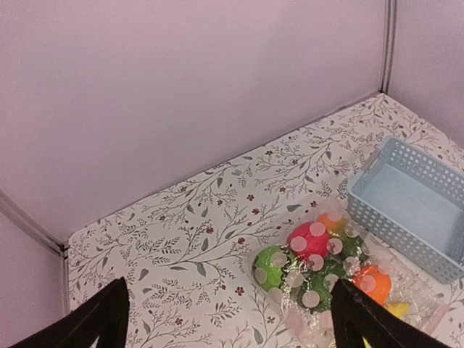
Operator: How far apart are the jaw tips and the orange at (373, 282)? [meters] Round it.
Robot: ~0.32 m
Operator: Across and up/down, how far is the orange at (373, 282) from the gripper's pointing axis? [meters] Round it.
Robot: 0.21 m right, then 0.19 m down
